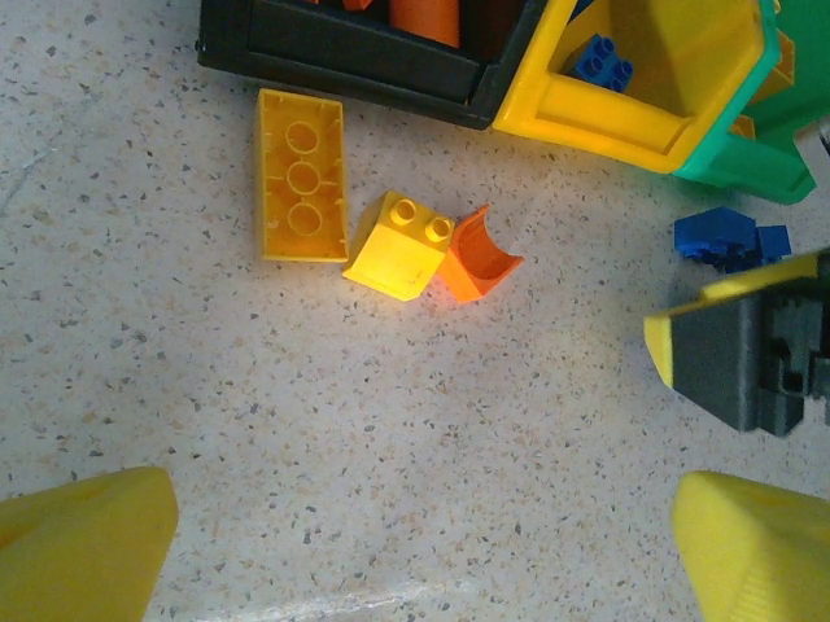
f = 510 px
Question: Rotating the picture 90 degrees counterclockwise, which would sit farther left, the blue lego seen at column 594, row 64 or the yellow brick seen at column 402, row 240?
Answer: the blue lego

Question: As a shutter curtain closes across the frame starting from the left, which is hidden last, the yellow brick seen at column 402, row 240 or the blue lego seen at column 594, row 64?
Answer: the blue lego

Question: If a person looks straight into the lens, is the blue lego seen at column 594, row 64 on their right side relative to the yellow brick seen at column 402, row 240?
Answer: no

